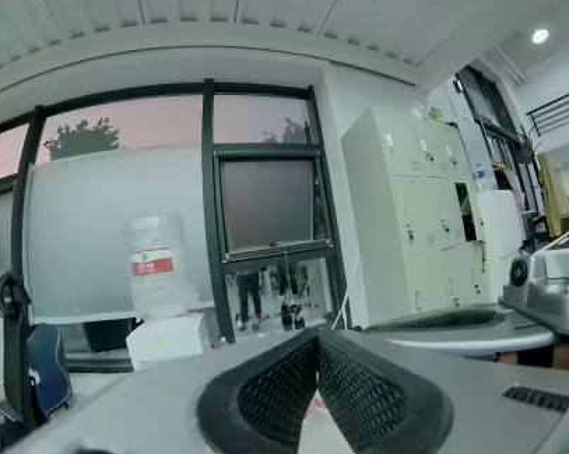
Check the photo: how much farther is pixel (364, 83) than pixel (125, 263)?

around 0.31 metres

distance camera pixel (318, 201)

around 1.77 metres

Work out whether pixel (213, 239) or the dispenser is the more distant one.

pixel (213, 239)

